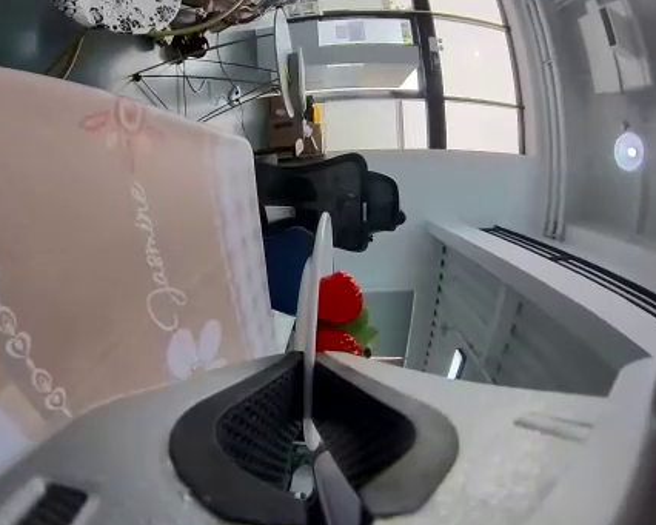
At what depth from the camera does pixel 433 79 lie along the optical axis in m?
3.127

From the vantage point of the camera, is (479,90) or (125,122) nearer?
(125,122)

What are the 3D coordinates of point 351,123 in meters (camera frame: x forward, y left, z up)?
(3.527, -0.440, 2.337)

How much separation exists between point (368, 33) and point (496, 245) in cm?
387.9

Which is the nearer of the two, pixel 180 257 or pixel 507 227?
pixel 180 257

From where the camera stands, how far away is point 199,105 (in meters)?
1.153

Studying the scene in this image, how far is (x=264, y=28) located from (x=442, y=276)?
4.546 metres

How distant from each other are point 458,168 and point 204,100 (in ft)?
12.136

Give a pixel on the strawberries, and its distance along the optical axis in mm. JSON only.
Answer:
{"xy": [339, 299], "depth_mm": 133}

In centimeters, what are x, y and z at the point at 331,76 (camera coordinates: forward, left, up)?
(246.1, -9.5, 239.9)

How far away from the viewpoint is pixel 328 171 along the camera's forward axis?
41.46 inches

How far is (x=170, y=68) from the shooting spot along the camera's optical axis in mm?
813

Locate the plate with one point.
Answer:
(317,257)

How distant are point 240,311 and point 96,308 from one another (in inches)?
12.15

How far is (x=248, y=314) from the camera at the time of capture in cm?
47.9

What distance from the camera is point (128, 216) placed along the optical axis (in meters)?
0.175

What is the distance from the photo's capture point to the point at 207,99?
1229 millimetres

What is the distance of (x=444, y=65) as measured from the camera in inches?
119.02

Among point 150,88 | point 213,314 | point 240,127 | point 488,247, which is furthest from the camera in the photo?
point 488,247
